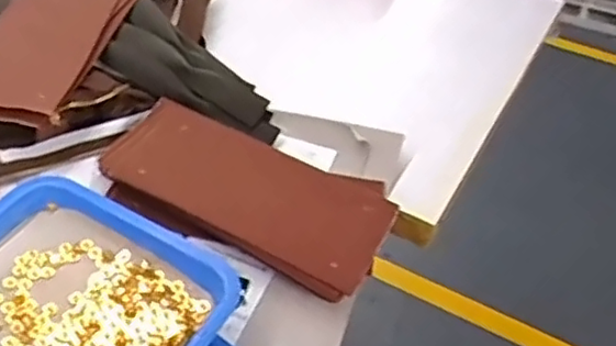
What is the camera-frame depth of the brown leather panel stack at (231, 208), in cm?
67.2
